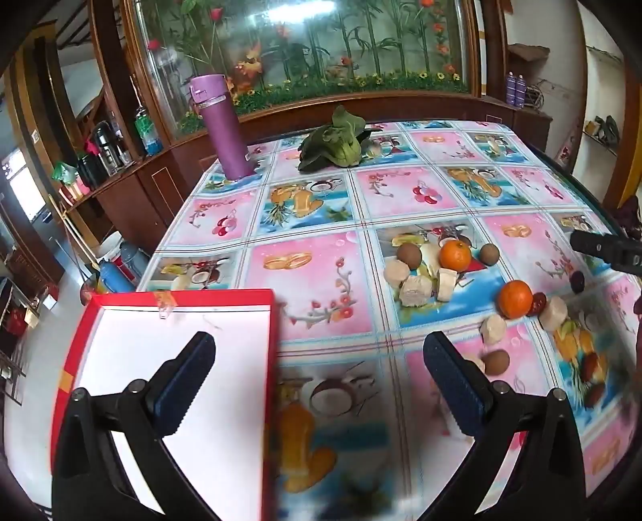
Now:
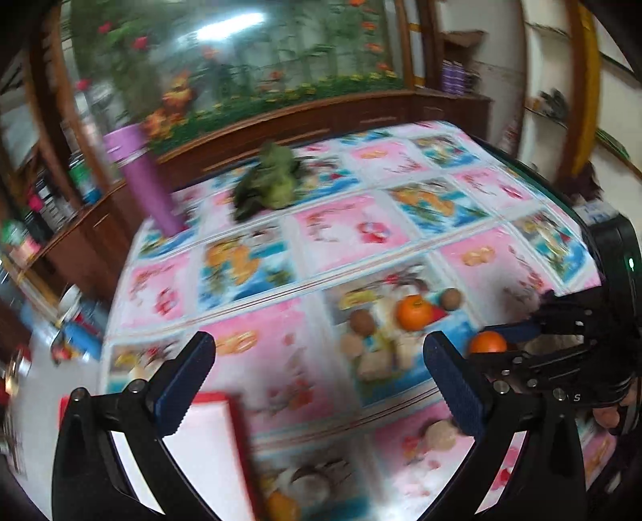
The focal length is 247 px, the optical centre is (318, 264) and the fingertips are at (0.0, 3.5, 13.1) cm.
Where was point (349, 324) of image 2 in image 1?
[396, 257]
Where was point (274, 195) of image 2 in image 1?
[341, 153]
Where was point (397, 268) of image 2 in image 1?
[444, 224]
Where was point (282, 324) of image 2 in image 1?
[335, 251]
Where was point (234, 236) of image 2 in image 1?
[298, 182]
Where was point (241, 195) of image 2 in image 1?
[310, 150]
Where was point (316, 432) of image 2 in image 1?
[349, 346]
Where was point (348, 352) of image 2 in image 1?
[392, 280]
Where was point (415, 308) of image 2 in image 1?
[457, 249]
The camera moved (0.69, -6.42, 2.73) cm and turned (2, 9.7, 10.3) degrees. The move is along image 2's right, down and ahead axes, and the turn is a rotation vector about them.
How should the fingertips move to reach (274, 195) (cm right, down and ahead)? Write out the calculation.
Same point in image 1: (341, 153)
Lens distortion: too large to triangulate
Depth by eye ≈ 34.6 cm
Right of the camera ≈ -6.4 cm
Down from the camera ≈ -10.0 cm
Offset = (right, down, depth) − fingertips = (-6.4, -10.0, 34.6) − (0.0, 3.5, 13.1) = (-6.4, -13.5, 21.5) cm
Would the fingertips close on that exact spot? no
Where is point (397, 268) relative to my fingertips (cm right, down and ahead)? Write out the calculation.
Same point in image 1: (444, 224)
Lens distortion: too large to triangulate
Depth by eye ≈ 25.9 cm
Right of the camera ≈ 8.5 cm
Down from the camera ≈ 0.5 cm
Offset = (right, down, depth) − fingertips = (8.5, 0.5, 25.9) − (0.0, 3.5, 13.1) = (8.5, -3.0, 12.8) cm
Would the fingertips close on that exact spot? no
